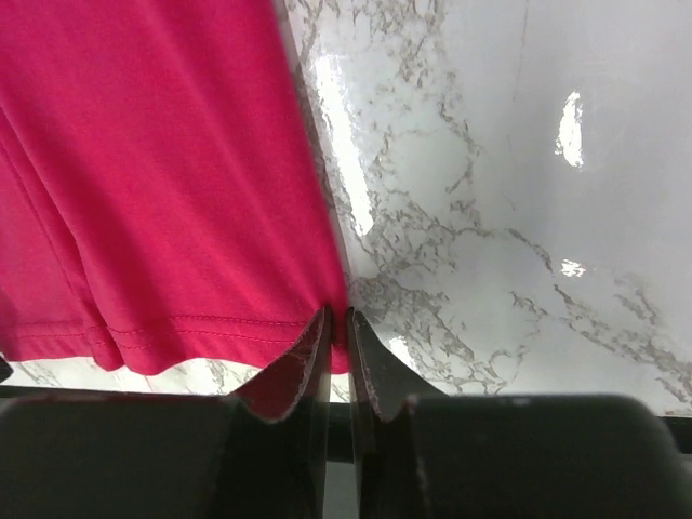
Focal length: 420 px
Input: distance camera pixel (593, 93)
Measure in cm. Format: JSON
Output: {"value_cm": 9.8}
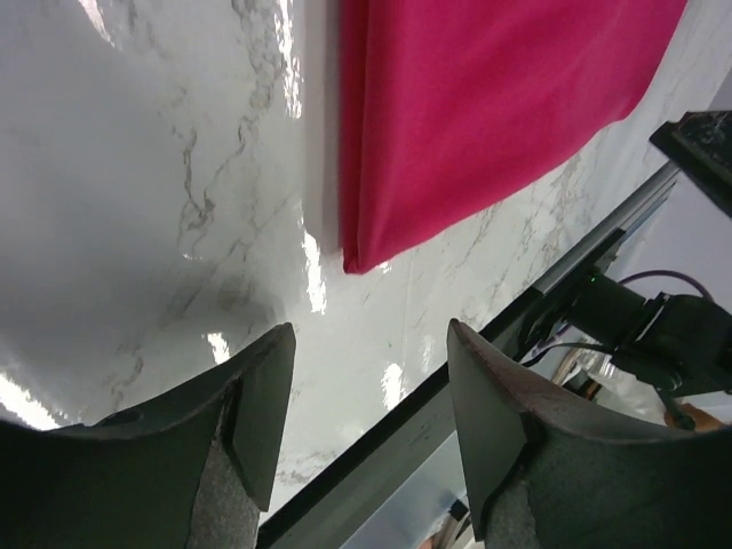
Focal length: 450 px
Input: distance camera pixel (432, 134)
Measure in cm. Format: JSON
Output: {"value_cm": 13.9}
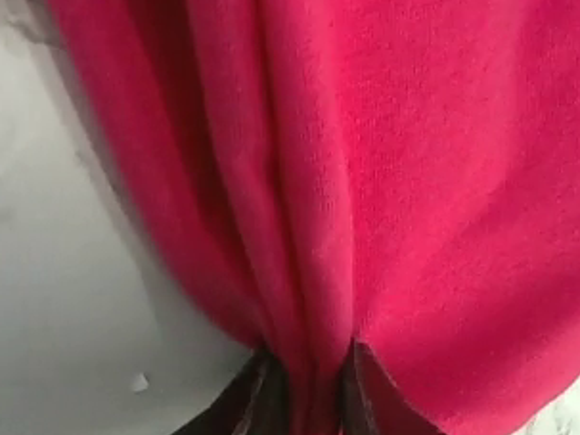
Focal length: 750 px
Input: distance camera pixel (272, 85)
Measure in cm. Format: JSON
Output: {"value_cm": 11.4}
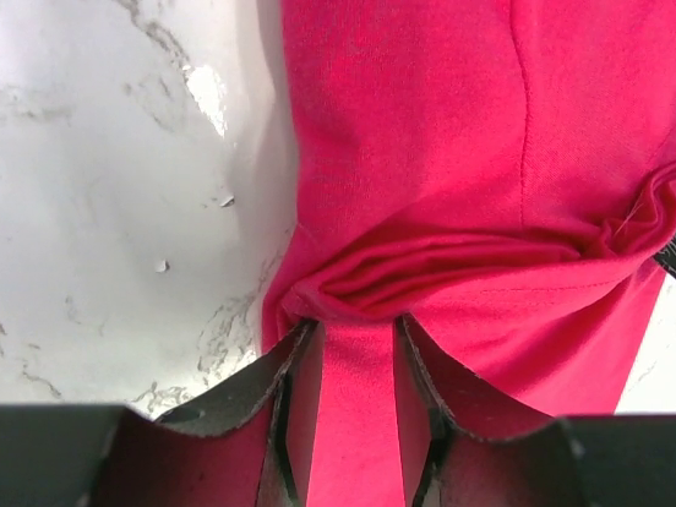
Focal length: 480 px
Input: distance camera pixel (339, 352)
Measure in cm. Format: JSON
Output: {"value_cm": 15.7}
